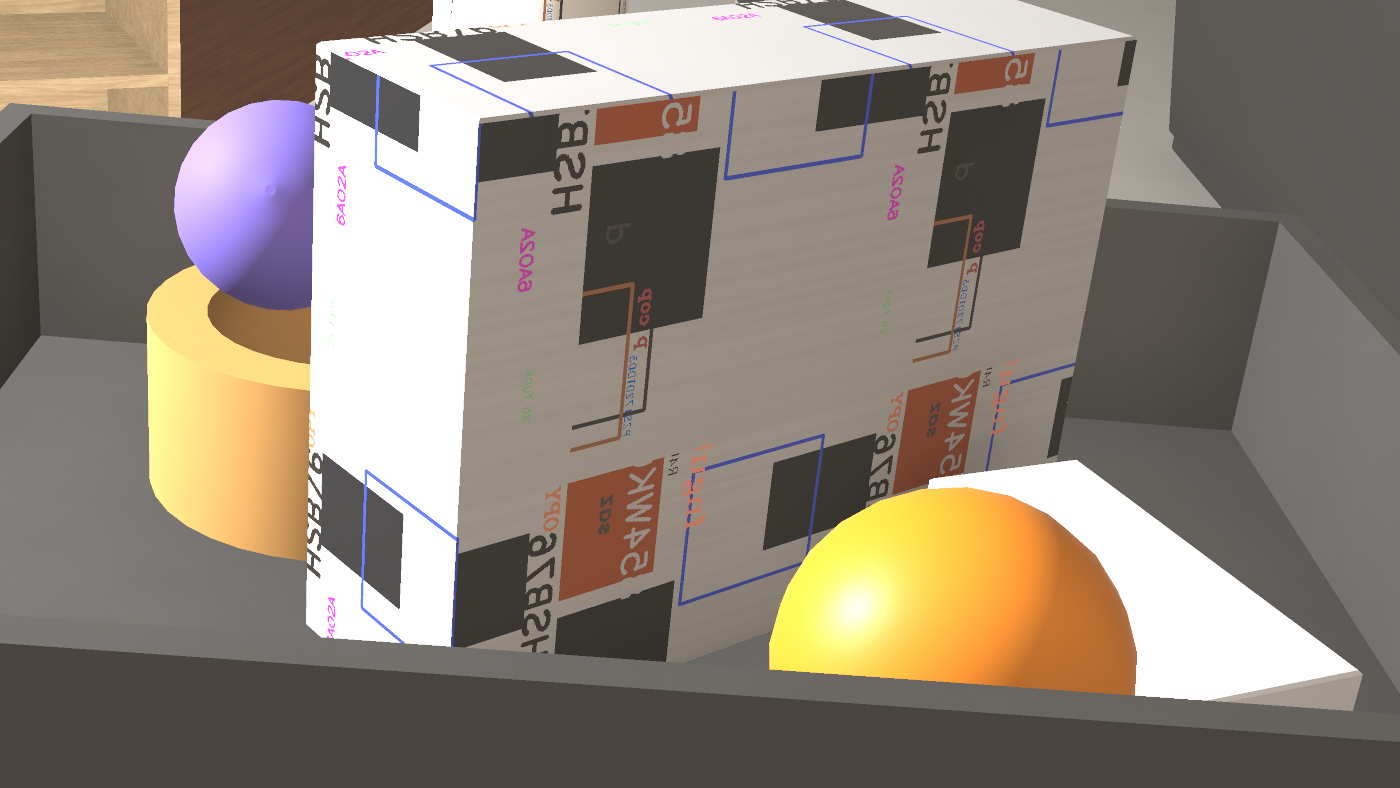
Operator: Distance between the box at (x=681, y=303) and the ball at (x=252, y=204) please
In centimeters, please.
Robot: 13.7 centimetres
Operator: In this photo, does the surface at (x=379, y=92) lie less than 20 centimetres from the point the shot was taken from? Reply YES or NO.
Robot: NO
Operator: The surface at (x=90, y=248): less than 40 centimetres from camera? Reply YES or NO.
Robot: NO
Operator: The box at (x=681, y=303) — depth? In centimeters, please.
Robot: 42.4 centimetres
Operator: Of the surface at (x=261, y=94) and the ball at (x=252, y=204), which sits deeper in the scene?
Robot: the surface at (x=261, y=94)
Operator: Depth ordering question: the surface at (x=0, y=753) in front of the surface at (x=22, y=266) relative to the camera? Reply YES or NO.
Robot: YES
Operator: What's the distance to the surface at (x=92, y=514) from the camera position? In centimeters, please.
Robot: 51.0 centimetres
